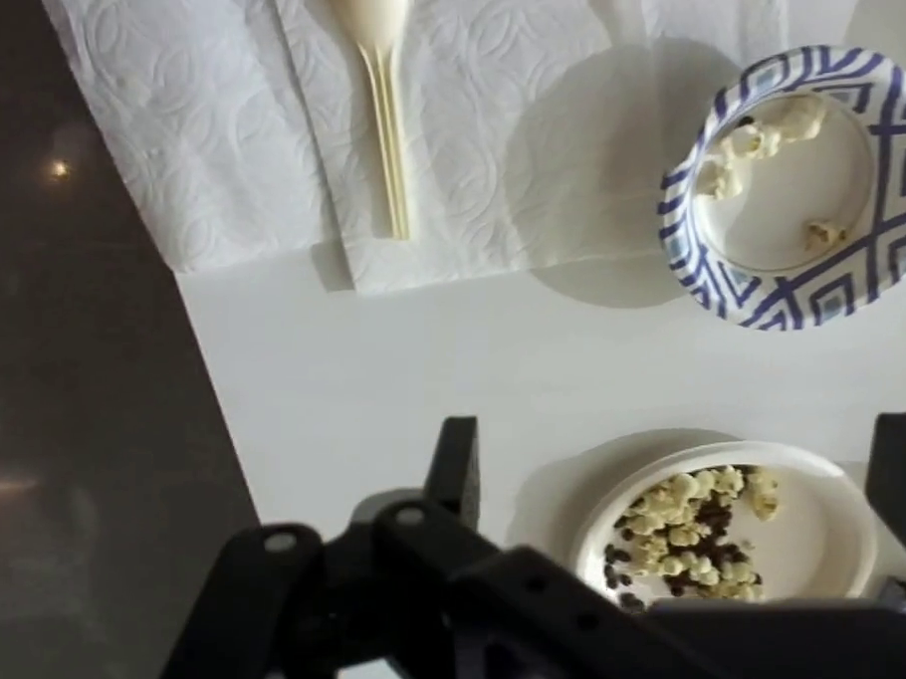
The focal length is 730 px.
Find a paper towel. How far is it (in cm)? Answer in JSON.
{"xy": [179, 53], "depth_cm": 36.3}
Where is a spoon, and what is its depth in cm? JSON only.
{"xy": [369, 28], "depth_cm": 35.5}
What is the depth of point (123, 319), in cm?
125.5
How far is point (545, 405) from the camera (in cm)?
47.6
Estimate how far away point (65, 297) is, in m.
1.23
